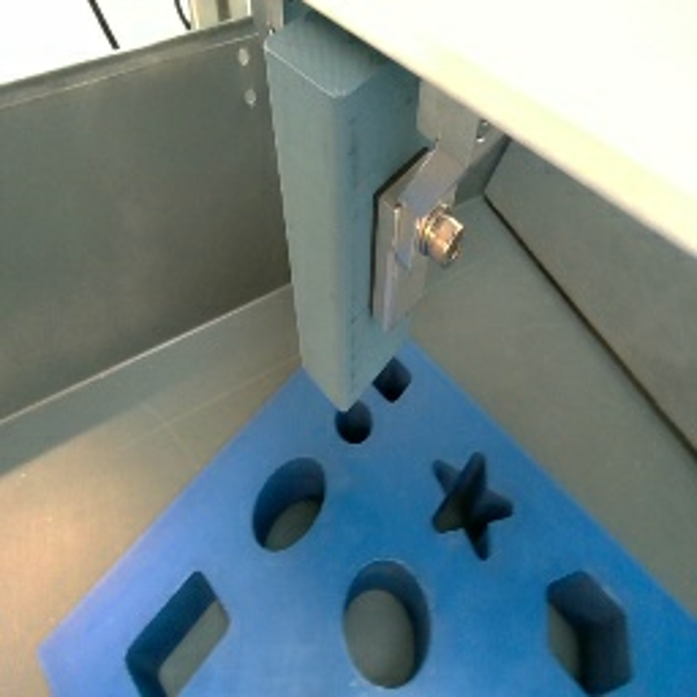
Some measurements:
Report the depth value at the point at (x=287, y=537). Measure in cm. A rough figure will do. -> 26
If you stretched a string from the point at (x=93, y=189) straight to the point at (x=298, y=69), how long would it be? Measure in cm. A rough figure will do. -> 23
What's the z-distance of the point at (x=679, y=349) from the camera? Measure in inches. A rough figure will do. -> 12
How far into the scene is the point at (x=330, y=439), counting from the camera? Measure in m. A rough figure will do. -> 0.24
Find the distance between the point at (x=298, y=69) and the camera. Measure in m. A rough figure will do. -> 0.10
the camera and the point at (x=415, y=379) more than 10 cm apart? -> Yes.
